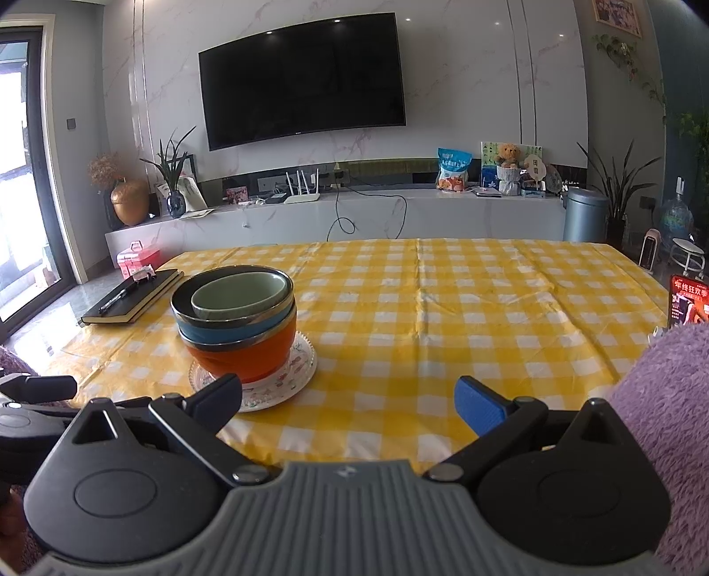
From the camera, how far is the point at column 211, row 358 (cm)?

29.5 centimeters.

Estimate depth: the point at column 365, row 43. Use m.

1.392 meters.

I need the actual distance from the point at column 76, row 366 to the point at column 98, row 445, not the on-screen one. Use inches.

18.8 inches.

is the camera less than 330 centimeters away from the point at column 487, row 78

Yes.

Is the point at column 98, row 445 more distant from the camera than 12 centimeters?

No.

